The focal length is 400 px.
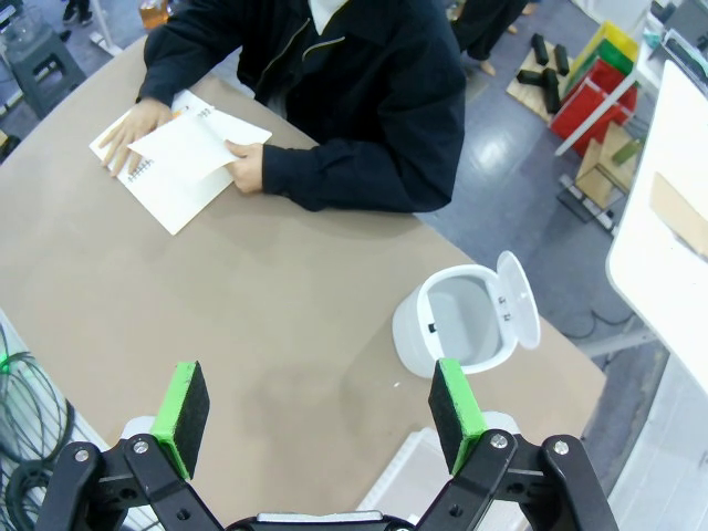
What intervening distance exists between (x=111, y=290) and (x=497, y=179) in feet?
5.62

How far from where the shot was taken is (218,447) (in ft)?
1.69

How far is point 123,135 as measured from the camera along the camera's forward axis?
0.60m

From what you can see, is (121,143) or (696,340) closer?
(121,143)

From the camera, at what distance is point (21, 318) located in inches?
20.14

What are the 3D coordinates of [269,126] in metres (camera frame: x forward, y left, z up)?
(0.672, 0.152, 0.264)

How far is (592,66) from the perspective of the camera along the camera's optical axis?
162.5 cm

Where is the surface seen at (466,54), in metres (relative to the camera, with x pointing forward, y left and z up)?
(2.017, -0.640, 1.269)

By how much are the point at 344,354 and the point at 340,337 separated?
0.03 m

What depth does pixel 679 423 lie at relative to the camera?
1.27m

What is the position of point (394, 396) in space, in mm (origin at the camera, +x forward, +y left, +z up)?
(573, -58, -178)

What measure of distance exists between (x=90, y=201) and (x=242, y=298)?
0.34m

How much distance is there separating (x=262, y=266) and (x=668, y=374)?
6.628 ft

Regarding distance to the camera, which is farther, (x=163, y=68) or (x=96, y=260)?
(x=163, y=68)

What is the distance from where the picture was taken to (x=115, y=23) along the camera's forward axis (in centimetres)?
176.2

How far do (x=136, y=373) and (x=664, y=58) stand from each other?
204.8cm

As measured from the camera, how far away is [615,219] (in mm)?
1845

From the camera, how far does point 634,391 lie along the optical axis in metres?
1.60

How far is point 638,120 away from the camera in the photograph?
210.9 cm

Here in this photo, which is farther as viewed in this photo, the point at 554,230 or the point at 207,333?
the point at 554,230

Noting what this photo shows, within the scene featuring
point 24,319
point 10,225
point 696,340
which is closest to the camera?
point 24,319

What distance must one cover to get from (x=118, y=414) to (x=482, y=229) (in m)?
1.57

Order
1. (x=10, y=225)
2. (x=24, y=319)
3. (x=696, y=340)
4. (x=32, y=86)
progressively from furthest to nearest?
1. (x=32, y=86)
2. (x=696, y=340)
3. (x=10, y=225)
4. (x=24, y=319)
